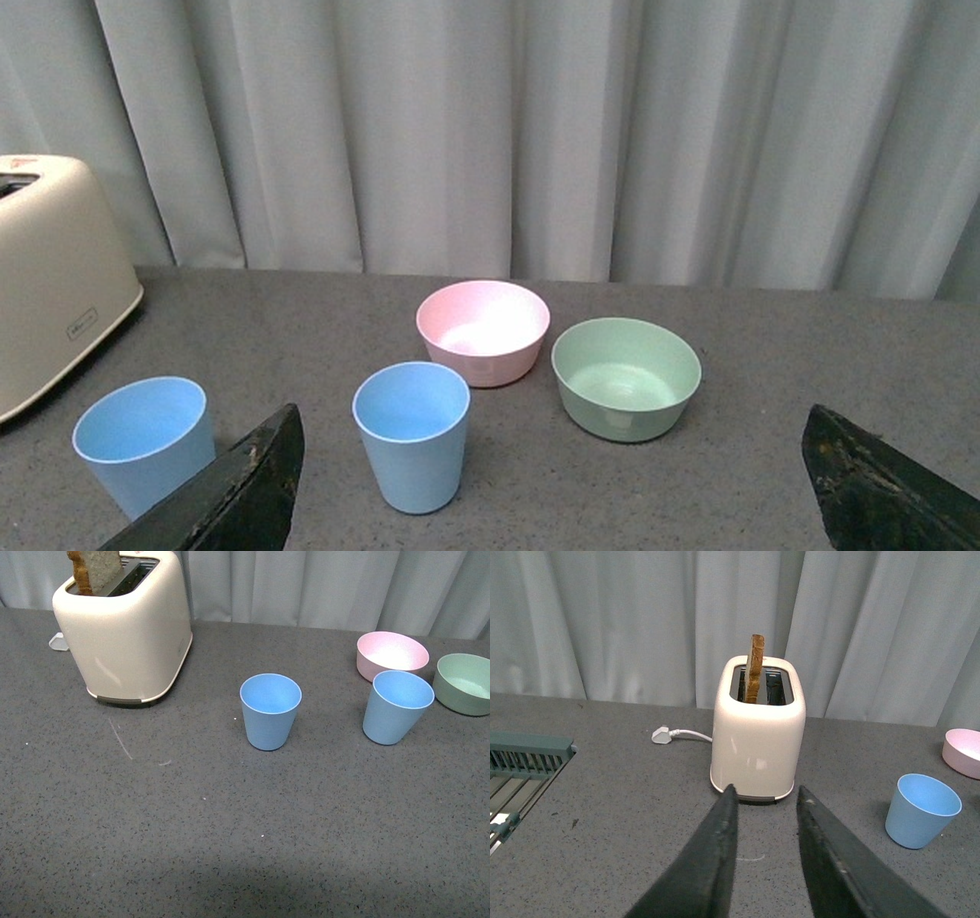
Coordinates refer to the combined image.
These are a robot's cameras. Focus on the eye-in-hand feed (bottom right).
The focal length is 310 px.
[request] check: width of the cream toaster near (758, 734) < 3 inches?
[reply] Nope
[request] How far is the toast slice near (755, 668) to the cream toaster near (758, 734)?
[reply] 3.4 inches
